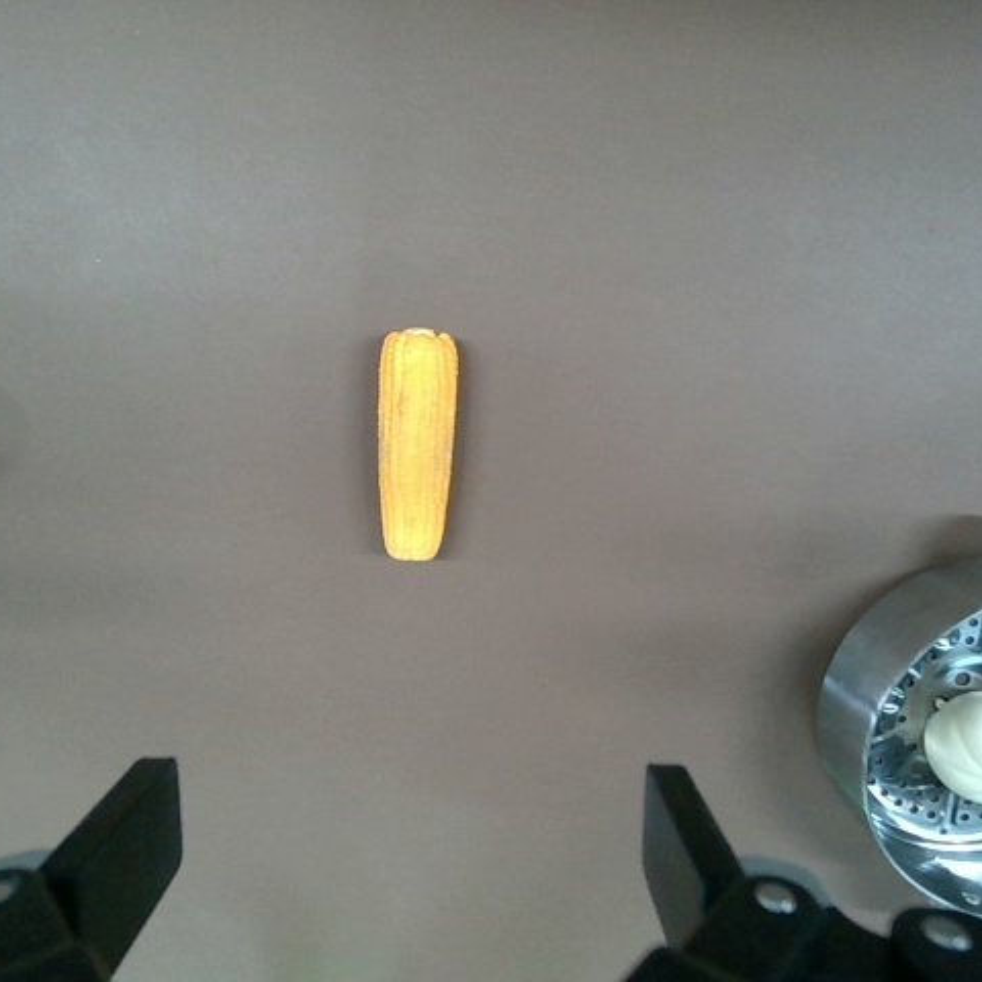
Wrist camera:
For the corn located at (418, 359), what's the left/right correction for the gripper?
2.0 cm to the left
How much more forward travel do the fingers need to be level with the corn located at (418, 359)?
35.3 cm
